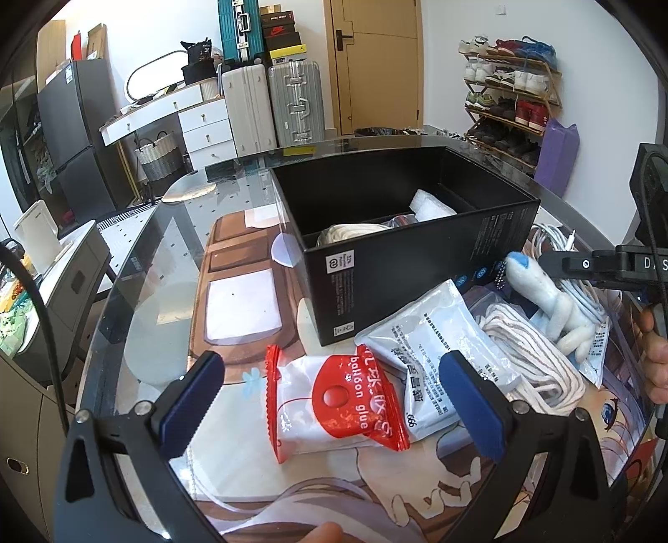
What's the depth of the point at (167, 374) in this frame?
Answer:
The range from the camera to the point at (167, 374) is 0.145 m.
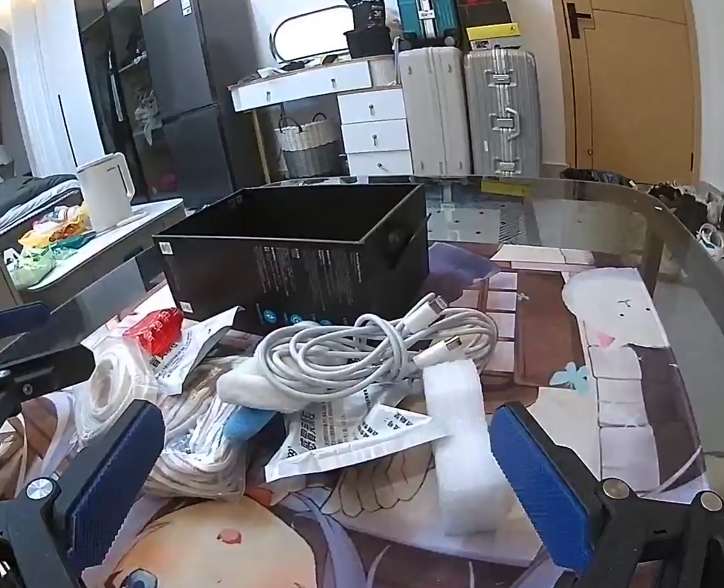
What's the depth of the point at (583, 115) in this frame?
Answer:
The range from the camera to the point at (583, 115) is 1.876 m.
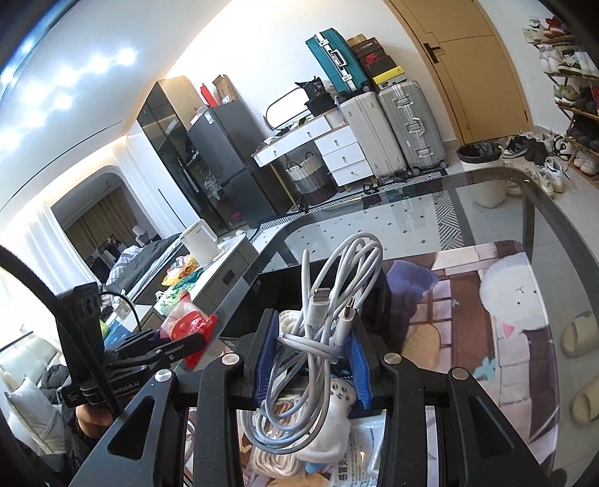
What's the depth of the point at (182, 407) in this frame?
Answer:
The range from the camera to the point at (182, 407) is 0.060 m.
